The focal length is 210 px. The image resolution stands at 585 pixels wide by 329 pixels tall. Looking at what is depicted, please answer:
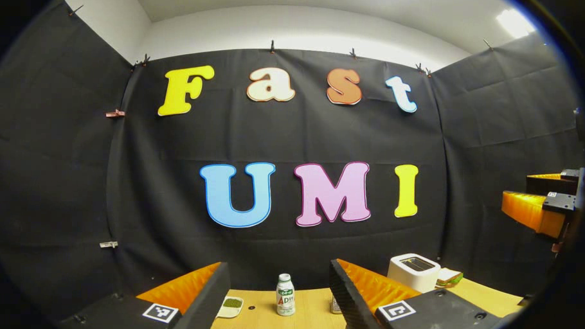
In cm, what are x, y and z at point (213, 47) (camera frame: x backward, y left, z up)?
(-99.4, 46.1, 81.7)

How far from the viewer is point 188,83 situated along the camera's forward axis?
906mm

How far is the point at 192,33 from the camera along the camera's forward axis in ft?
3.26

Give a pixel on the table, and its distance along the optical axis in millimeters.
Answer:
[310,320], 496 millimeters

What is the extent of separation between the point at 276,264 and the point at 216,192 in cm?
46.0

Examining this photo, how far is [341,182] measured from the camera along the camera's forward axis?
36.31 inches

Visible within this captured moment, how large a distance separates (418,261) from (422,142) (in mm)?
735

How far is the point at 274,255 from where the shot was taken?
84.1 centimetres

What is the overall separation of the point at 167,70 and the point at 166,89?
0.535 feet

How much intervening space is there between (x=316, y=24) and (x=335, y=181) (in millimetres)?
1208

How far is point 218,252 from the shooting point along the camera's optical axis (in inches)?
31.37

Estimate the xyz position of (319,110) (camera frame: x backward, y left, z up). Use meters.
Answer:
(-0.957, -0.131, 0.297)

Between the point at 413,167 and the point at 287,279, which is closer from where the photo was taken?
the point at 287,279

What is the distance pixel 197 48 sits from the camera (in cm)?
98.2

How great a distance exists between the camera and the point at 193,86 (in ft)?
2.98

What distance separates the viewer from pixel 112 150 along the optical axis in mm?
762

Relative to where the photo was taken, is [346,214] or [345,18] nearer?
[346,214]

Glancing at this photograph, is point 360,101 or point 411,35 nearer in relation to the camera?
point 360,101
